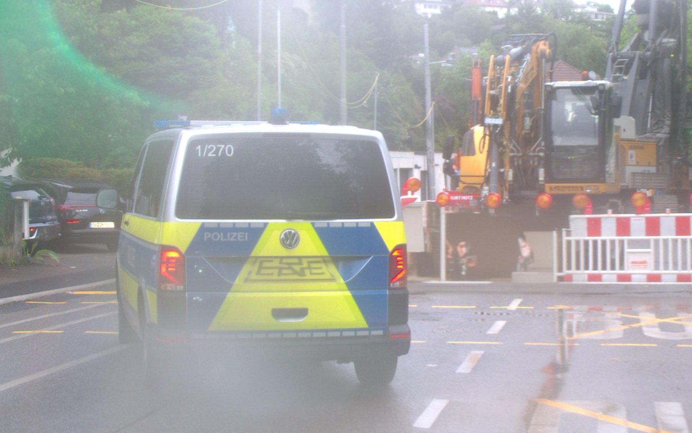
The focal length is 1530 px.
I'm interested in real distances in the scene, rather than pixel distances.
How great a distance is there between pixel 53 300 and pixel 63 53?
448 cm

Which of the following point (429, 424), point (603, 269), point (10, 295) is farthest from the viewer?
point (603, 269)

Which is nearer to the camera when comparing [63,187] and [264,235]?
[264,235]

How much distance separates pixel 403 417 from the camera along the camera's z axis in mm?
10144

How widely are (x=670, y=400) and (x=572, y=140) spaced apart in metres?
14.8

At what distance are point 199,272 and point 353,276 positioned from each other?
102 cm

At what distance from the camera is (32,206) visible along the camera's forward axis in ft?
85.9

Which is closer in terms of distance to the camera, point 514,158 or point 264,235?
point 264,235

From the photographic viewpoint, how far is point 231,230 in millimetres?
10105

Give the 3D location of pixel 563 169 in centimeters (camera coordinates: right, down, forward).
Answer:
(356, -77, 2513)

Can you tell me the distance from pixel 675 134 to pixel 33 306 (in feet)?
108

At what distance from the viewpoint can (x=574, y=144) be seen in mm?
25207

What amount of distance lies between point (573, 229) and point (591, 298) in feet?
13.4

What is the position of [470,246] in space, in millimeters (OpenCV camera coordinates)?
(1735, 414, 21451)

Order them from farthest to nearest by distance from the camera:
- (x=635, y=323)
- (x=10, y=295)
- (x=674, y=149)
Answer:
(x=674, y=149)
(x=10, y=295)
(x=635, y=323)

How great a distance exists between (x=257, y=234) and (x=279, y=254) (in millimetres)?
195

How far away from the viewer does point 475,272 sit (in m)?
21.4

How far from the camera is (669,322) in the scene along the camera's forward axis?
16.2 m

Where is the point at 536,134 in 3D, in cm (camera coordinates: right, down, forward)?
(327, -140, 2625)

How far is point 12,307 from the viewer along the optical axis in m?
18.9

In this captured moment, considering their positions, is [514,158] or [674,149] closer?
[514,158]

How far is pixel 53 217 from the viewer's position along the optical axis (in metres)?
28.7

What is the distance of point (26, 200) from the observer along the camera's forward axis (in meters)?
26.1
